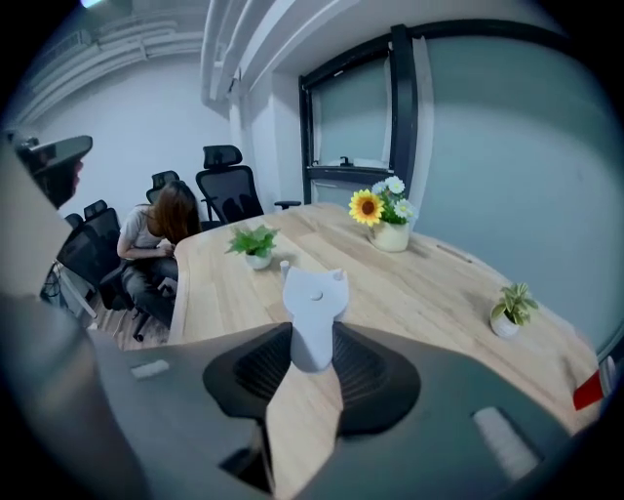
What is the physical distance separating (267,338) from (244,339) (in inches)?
0.55

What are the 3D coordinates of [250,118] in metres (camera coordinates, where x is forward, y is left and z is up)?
(1.358, 0.734, 1.574)

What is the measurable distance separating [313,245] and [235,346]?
14.45 inches

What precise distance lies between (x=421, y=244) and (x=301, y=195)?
49.26 inches

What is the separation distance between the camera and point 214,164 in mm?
902

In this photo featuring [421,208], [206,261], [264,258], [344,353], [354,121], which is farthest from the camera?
[354,121]

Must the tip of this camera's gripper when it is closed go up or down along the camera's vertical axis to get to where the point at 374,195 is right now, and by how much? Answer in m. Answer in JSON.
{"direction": "up", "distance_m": 0.184}

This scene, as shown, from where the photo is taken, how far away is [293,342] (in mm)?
98

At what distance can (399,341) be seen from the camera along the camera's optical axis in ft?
0.21

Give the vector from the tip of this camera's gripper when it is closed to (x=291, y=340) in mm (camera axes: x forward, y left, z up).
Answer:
(-8, 8, -15)

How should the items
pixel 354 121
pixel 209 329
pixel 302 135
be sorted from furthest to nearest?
pixel 302 135
pixel 354 121
pixel 209 329

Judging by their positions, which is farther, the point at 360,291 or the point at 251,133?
the point at 251,133

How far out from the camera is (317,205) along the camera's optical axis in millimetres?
792

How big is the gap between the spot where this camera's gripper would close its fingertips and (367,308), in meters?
0.17

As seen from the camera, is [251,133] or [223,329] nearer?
[223,329]

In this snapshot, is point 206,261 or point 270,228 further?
point 270,228

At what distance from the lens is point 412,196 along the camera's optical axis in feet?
2.35

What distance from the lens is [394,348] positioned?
0.195ft

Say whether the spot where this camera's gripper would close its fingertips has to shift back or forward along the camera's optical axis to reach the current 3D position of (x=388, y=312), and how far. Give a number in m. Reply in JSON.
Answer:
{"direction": "forward", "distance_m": 0.114}

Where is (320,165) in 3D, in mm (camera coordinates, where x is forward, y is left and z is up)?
(1273, -89, 783)

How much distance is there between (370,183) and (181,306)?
1.05 metres

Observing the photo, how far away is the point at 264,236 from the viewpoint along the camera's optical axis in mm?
285

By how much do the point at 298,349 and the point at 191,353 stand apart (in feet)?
0.24

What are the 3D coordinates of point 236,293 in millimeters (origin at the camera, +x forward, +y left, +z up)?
(270, 149, -90)

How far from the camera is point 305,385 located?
5.50 inches

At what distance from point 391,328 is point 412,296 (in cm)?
9.2

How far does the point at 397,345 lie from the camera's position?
62 mm
